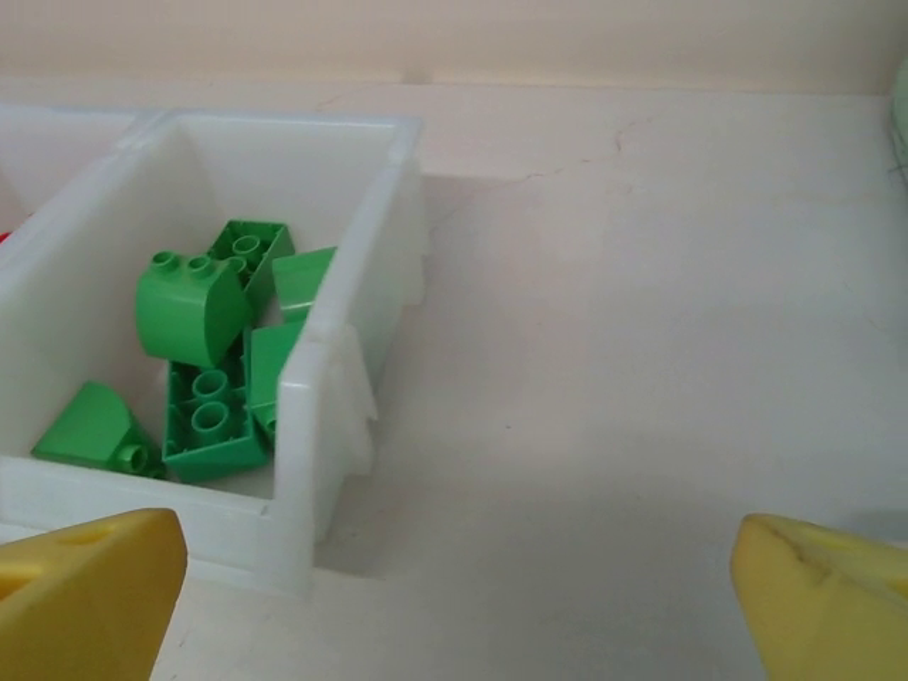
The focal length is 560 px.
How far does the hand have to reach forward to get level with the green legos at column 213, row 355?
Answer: 4.7 in.
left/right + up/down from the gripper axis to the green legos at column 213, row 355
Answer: Left 3.7 in and down 1.2 in.
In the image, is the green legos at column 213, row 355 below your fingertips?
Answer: No.
